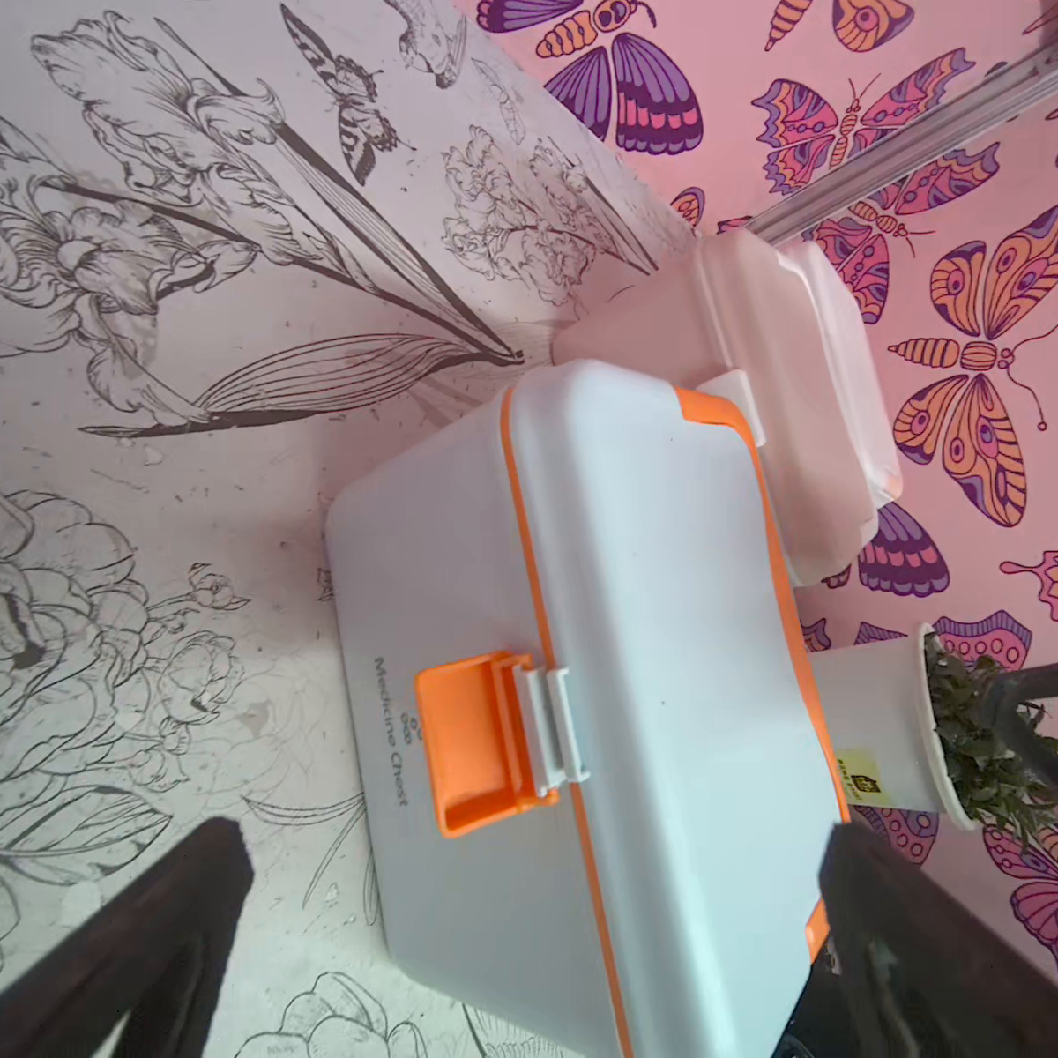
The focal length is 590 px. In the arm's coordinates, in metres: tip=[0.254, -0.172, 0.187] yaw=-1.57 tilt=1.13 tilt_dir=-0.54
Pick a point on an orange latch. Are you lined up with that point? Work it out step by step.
Orange latch: pixel (464, 692)
Spot straight below the gripper: (160, 826)
Gap right in the picture: about 0.037 m
Gap up in the picture: about 0.034 m
Picture right, in the arm's axes = (cos(yaw), sin(yaw)) = (cos(-1.57), sin(-1.57)) = (0.001, -1.000)
Picture up, in the arm's axes = (-sin(yaw), cos(yaw)) = (1.000, 0.001)
Move = gap right * picture right + gap up * picture up = 0.037 * (0.001, -1.000) + 0.034 * (1.000, 0.001) = (0.034, -0.037) m
Target = tip + move = (0.254, -0.172) + (0.034, -0.037) = (0.288, -0.209) m
Distance to move = sqrt(0.034^2 + (-0.037)^2) = 0.050 m
Lined up (within 0.02 m)? 0.050 >= 0.02, so no
